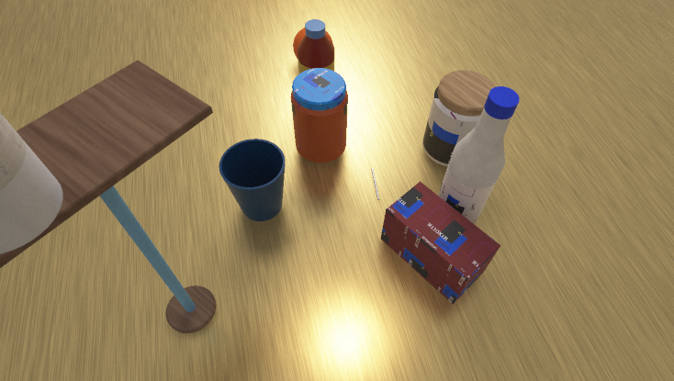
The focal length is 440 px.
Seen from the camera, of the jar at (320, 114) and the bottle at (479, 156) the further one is the jar.
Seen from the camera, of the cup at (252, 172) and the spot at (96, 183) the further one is the cup at (252, 172).
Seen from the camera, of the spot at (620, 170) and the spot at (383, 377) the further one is the spot at (620, 170).
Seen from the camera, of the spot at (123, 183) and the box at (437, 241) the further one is the spot at (123, 183).
